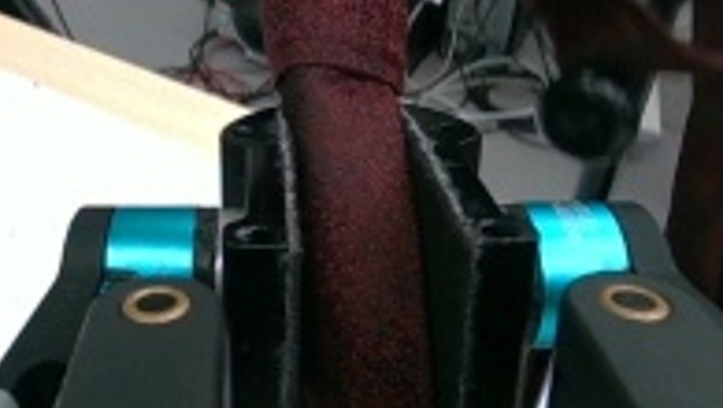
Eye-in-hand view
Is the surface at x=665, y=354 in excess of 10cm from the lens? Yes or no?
no
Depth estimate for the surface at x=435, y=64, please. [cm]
172.0cm
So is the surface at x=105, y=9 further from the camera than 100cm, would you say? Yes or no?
yes
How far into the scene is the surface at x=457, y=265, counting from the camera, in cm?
8.2cm
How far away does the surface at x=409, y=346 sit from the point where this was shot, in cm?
9.1cm
